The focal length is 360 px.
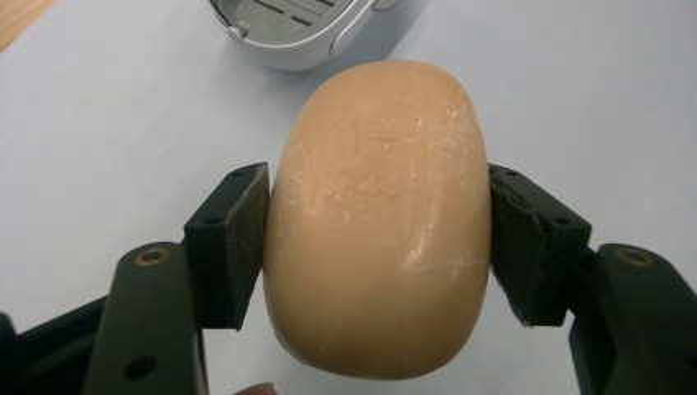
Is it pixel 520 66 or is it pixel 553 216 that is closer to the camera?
pixel 553 216

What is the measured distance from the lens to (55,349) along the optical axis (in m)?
0.066

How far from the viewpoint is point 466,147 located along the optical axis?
8.9 cm

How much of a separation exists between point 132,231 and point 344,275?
187 millimetres

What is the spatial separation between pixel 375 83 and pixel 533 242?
57 mm

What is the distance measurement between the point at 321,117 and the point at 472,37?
18.0 cm

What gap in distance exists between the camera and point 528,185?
92 mm

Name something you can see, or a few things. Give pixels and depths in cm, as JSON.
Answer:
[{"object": "soap bar", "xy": [378, 214], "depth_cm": 8.0}, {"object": "grey dish", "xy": [288, 28], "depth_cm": 19.2}]

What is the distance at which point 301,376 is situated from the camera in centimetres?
19.5

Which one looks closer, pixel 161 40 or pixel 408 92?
pixel 408 92

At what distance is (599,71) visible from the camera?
222mm

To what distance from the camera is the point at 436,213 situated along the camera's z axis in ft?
0.262

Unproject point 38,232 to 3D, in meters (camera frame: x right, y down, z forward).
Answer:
(-0.188, 0.021, 0.215)

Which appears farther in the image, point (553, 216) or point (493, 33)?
point (493, 33)

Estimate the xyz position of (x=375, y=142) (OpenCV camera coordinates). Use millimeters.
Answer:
(7, -14, 88)

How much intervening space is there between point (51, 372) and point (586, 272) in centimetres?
10.3

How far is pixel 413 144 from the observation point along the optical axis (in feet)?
0.282

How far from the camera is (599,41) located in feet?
0.741
